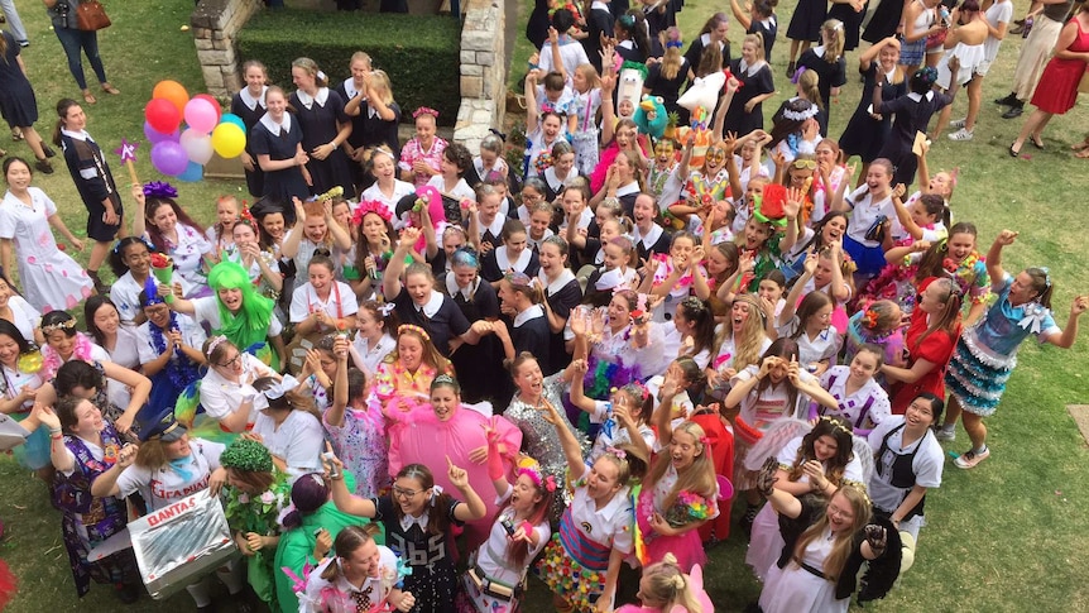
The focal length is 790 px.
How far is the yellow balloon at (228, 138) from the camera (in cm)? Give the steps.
Endpoints: (228, 121), (228, 159)
Real size ≈ 32.3 cm
Size in pixels = 159 - 121 = 38 px
Distance = focal length × real size / size in pixels = 790 × 32.3 / 38 = 671.5 cm
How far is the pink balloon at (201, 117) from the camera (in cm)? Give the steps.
Endpoints: (183, 115), (220, 115)
Real size ≈ 31.1 cm
Size in pixels = 220 - 183 = 37 px
Distance = focal length × real size / size in pixels = 790 × 31.1 / 37 = 664.0 cm
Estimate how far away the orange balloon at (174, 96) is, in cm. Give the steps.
Endpoints: (155, 85), (187, 102)
Real size ≈ 31.7 cm
Size in pixels = √((187 - 155)² + (102 - 85)²) = 36 px
Distance = focal length × real size / size in pixels = 790 × 31.7 / 36 = 695.6 cm
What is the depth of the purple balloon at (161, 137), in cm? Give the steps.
Endpoints: (143, 129), (178, 140)
Real size ≈ 32.3 cm
Size in pixels = √((178 - 143)² + (140 - 129)²) = 37 px
Distance = focal length × real size / size in pixels = 790 × 32.3 / 37 = 689.6 cm
